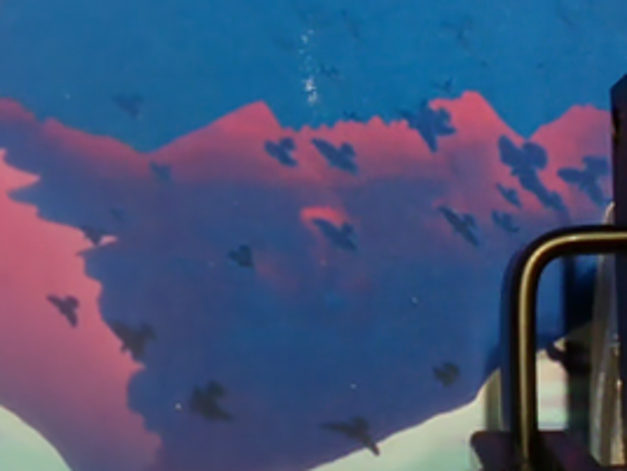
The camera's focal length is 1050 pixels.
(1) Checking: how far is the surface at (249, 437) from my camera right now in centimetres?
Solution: 37.6 centimeters.
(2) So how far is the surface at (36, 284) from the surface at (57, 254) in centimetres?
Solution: 1.3 centimeters.
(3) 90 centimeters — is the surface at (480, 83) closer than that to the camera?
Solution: Yes.
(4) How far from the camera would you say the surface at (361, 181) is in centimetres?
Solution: 37.6 centimeters.
